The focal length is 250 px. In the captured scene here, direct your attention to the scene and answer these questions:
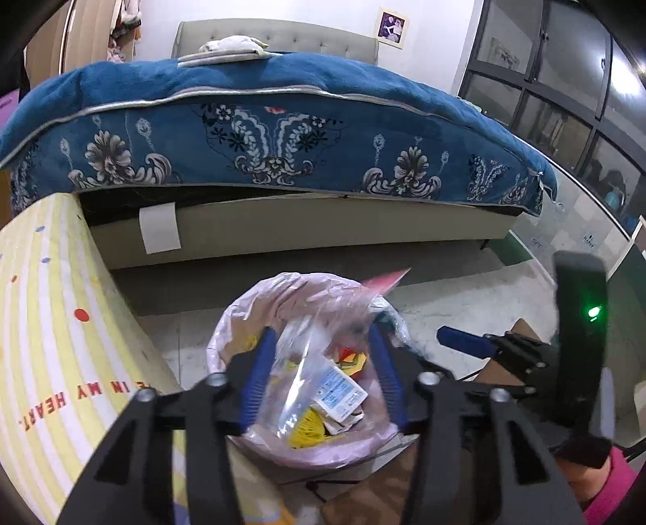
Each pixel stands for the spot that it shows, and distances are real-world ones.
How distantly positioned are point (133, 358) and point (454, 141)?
658 mm

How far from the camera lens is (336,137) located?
392mm

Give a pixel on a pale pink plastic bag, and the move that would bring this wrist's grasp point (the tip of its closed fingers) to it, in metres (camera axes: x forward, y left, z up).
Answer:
[226,335], offset (0.156, 0.119, -0.043)

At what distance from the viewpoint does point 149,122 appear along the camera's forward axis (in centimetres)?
25.6

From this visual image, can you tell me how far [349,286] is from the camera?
376mm

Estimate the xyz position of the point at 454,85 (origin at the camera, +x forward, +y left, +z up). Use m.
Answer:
(1.524, -1.189, 1.687)

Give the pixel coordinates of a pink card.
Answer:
(384, 281)

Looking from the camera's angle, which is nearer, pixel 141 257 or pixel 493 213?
pixel 141 257

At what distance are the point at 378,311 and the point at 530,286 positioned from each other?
123.0 centimetres

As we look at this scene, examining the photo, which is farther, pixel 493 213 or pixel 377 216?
pixel 493 213

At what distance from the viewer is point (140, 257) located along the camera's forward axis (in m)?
0.44

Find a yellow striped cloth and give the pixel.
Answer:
(49, 323)

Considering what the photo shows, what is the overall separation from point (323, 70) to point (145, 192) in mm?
381

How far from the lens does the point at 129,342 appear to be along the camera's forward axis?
16.2cm

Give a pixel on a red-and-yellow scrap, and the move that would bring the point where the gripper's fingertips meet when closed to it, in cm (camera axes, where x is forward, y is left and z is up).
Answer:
(351, 358), offset (27.7, -5.1, -11.1)

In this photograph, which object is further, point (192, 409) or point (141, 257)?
point (141, 257)

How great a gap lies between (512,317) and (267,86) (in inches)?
44.05

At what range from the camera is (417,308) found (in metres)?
0.74

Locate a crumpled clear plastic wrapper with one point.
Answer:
(295, 364)

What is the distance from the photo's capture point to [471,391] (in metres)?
0.07

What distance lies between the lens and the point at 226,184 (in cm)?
40.1

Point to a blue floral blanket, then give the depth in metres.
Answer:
(283, 133), 0.360 metres

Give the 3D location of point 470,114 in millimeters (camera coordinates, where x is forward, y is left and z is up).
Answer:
(421, -353, 374)
